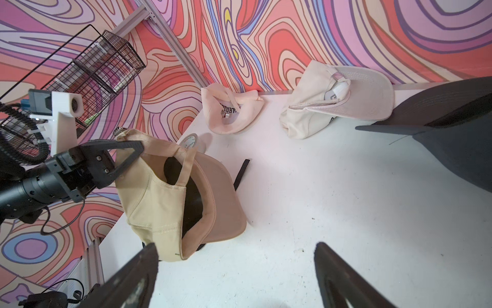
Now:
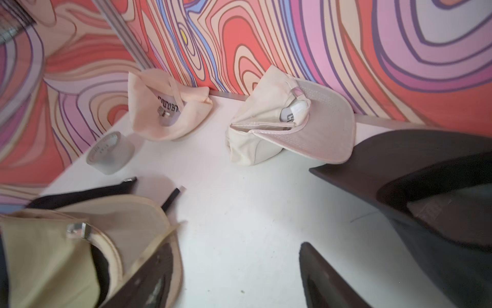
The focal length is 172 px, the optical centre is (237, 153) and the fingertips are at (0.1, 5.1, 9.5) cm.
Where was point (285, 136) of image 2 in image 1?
[332, 108]
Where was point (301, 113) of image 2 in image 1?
[343, 91]
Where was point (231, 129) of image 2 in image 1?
[289, 109]
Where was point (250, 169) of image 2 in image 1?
[305, 141]
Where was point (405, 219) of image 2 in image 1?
[423, 128]
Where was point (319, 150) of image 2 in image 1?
[363, 114]
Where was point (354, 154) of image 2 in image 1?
[394, 113]
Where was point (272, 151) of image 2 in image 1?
[321, 124]
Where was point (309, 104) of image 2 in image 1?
[349, 83]
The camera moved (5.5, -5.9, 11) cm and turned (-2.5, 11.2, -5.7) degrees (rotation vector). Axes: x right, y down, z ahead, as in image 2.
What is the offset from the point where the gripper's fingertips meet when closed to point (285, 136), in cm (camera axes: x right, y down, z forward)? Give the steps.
Same point in image 1: (332, 108)
Lens distortion: small, but non-square pixels can throw off triangulation
Estimated depth ≈ 25.4 cm
Right of the camera ≈ 7.0 cm
Down from the camera ≈ -2.3 cm
Offset = (right, down, depth) - fingertips = (7.0, -2.3, 25.4) - (0.1, 5.1, 9.5) = (6.9, -7.4, 15.9) cm
If I closed now, would that point be between the fingertips? no
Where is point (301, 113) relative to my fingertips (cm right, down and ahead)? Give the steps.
Same point in image 1: (343, 91)
Lens distortion: small, but non-square pixels can throw off triangulation
Estimated depth ≈ 29.4 cm
Right of the camera ≈ 11.0 cm
Down from the camera ≈ -6.5 cm
Offset = (right, down, depth) - fingertips = (11.0, -6.5, 29.4) - (0.1, 5.1, 9.5) = (10.9, -11.6, 19.9) cm
If I closed now, would that point be between the fingertips? no
